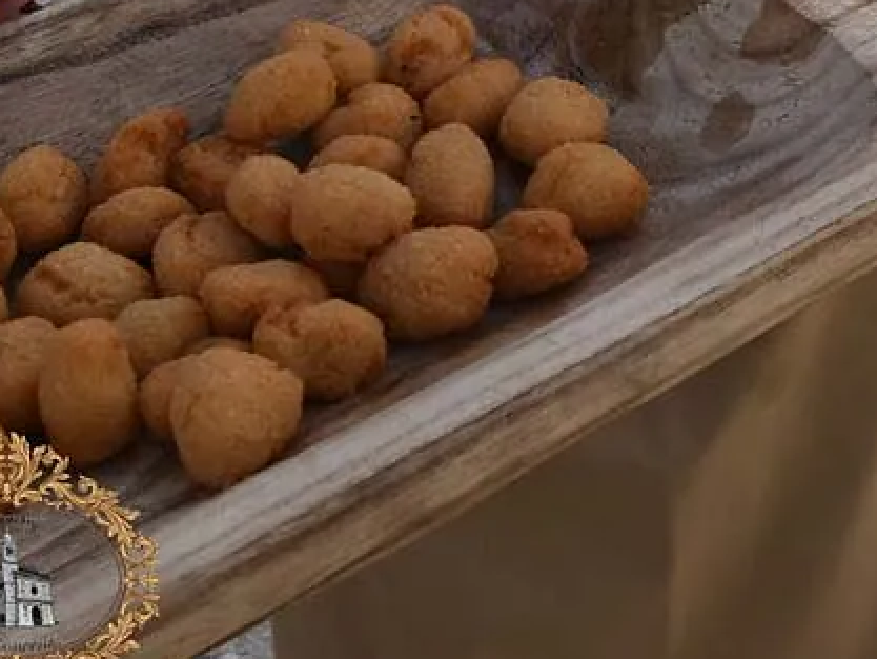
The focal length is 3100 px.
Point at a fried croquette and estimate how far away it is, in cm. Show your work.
Position in the image: (89, 392)
Endpoints: (85, 321), (91, 466)
Apparent size = √((91 - 85)² + (466 - 321)²) = 145 px
True size ≈ 4.4 cm
Distance = focal length × true size / apparent size = 3100 × 4.4 / 145 = 94.1 cm
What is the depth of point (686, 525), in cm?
119.7
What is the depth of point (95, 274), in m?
0.99
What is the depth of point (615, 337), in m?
0.91
